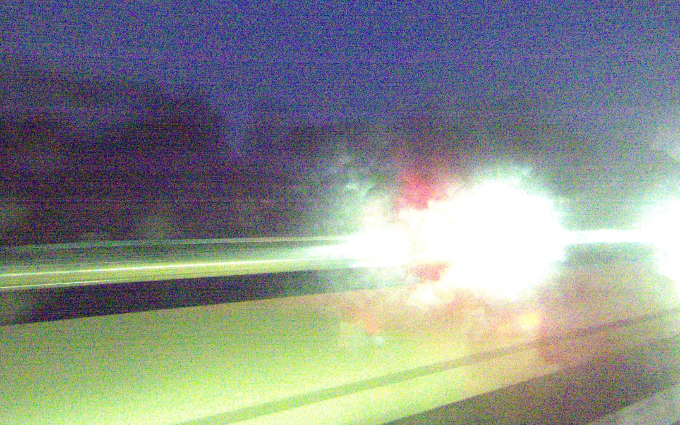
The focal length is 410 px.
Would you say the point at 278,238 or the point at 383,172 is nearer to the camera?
the point at 278,238

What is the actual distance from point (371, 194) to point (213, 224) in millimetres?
18203

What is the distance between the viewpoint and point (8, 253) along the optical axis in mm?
22942

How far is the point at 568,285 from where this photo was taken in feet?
14.0

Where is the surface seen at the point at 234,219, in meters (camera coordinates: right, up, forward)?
(-8.74, -0.57, 33.94)

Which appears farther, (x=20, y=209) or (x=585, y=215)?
(x=585, y=215)

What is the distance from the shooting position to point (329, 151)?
44674 mm

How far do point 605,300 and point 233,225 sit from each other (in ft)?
101

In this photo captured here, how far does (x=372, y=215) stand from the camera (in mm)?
40829

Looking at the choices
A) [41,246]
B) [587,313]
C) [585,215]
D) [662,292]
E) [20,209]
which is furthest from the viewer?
[585,215]

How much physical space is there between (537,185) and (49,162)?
206 feet

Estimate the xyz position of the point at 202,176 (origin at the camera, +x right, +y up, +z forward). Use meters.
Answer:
(-11.40, 2.91, 33.93)

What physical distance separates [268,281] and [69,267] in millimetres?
13428

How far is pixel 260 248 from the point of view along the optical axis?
26139 millimetres

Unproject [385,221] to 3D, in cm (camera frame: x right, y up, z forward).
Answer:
(461, -84, 4138)

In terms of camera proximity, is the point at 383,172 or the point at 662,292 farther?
the point at 383,172

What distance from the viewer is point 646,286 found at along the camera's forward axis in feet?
16.5

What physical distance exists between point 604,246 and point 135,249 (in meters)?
25.5

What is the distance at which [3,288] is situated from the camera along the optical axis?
1096cm

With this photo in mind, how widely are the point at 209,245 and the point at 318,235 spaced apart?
27.4 feet

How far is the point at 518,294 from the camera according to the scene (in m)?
3.85

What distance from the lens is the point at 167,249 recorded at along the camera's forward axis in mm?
26817

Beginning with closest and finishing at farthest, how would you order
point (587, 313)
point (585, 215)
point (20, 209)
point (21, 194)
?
point (587, 313), point (20, 209), point (21, 194), point (585, 215)
